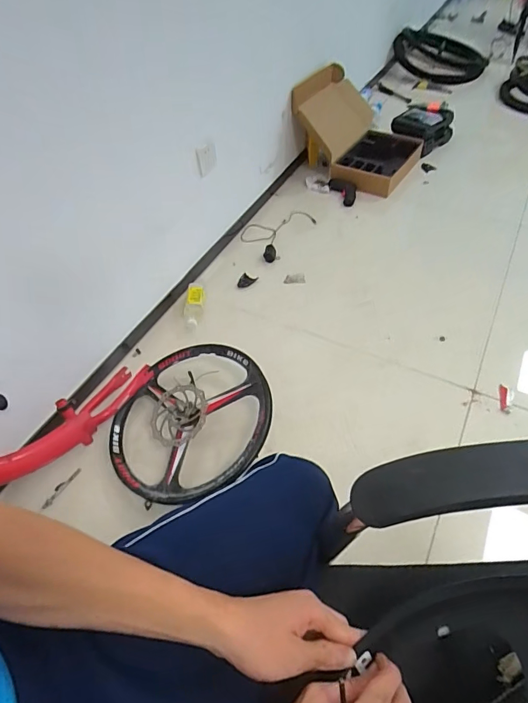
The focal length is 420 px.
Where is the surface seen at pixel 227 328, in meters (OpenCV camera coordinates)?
(-0.111, -0.071, 1.288)

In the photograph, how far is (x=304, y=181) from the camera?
1834mm

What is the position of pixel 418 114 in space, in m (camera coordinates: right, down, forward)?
(0.655, -1.007, 1.798)

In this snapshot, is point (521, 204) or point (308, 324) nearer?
point (308, 324)

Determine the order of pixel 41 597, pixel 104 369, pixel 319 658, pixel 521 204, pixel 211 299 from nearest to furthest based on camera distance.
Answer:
pixel 41 597 < pixel 319 658 < pixel 104 369 < pixel 211 299 < pixel 521 204

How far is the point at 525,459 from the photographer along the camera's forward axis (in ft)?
1.000

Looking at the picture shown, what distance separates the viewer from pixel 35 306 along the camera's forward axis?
2.582 feet

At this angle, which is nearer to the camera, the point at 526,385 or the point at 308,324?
the point at 526,385

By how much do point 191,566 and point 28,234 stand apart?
53.7cm

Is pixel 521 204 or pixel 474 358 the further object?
pixel 521 204

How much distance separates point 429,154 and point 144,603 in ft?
6.693

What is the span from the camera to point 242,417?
3.793ft

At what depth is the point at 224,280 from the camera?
1.430m

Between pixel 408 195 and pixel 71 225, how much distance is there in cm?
138.6

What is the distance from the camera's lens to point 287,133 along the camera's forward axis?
1.735 m

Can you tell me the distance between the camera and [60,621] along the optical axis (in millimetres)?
325

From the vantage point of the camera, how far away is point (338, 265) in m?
1.449

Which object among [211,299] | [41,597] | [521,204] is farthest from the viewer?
[521,204]

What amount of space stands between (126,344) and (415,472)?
105.7 centimetres

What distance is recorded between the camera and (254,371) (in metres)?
1.056

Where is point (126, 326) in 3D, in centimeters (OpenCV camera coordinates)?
(-38.6, -7.1, 119.4)

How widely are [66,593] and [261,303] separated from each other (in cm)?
111.2

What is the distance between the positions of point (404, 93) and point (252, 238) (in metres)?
1.366
